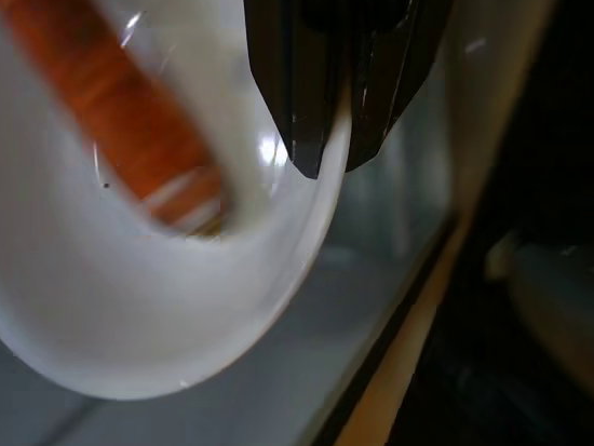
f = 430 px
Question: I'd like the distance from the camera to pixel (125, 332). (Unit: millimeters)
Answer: 131 mm

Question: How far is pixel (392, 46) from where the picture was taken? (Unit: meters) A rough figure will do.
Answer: 0.07 m

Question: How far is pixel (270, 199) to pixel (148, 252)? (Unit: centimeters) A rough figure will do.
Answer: 5 cm

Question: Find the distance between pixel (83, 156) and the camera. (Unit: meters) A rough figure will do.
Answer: 0.16 m

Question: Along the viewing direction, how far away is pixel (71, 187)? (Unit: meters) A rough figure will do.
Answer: 0.16 m

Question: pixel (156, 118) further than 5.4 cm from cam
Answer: Yes

